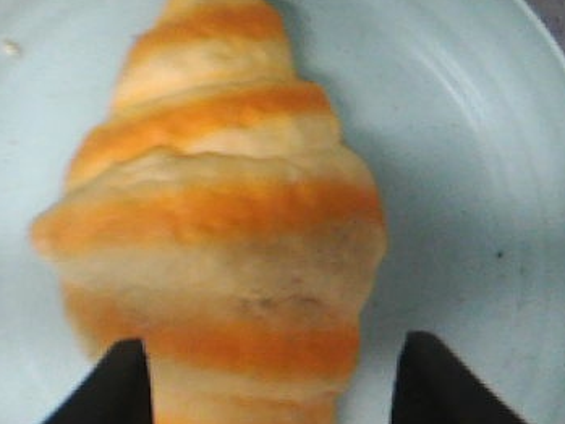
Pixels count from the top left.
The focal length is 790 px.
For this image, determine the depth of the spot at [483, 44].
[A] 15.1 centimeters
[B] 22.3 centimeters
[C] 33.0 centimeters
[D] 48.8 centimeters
B
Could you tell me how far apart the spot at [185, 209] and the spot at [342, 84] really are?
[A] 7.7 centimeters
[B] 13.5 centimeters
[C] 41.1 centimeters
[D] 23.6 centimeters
A
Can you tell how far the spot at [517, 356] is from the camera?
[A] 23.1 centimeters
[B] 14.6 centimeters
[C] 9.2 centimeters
A
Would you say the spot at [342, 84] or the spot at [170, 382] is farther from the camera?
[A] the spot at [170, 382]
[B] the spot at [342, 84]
B
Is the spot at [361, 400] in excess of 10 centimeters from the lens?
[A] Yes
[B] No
A
